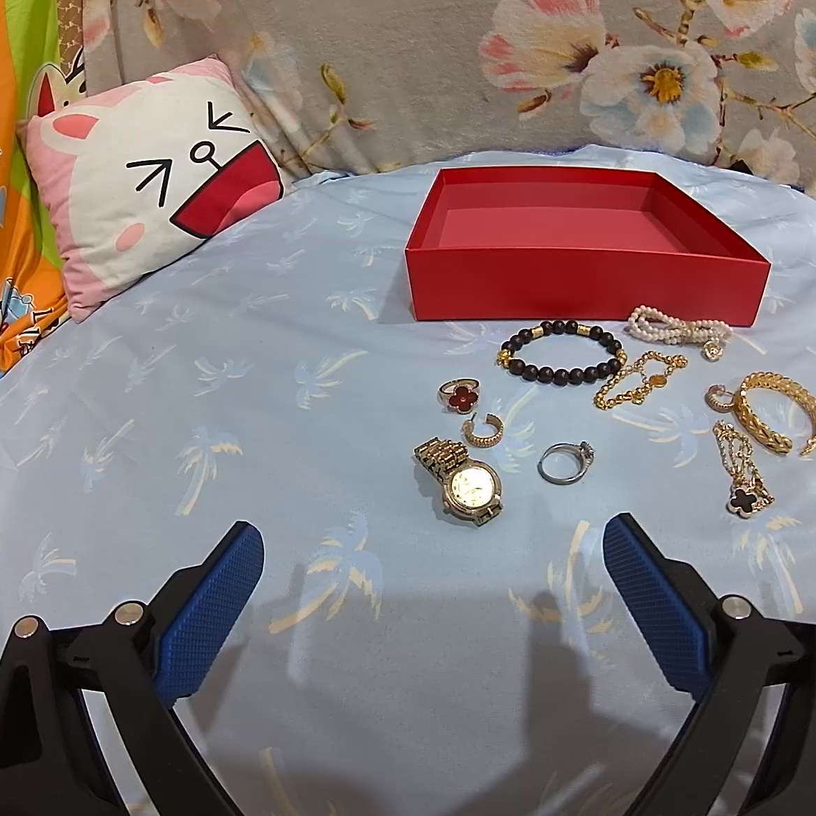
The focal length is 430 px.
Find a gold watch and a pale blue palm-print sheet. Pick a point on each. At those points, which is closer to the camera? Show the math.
Gold watch: pixel (470, 483), depth ≈ 16.2 cm
Pale blue palm-print sheet: pixel (420, 677), depth ≈ 11.6 cm
Compare the depths: 11.6 < 16.2
Closer: pale blue palm-print sheet
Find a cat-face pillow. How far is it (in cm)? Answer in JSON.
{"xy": [152, 166], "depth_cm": 39.4}
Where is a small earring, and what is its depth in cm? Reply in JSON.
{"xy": [493, 420], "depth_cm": 19.6}
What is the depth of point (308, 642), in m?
0.128
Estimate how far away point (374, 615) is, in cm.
13.4
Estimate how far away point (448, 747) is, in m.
0.098
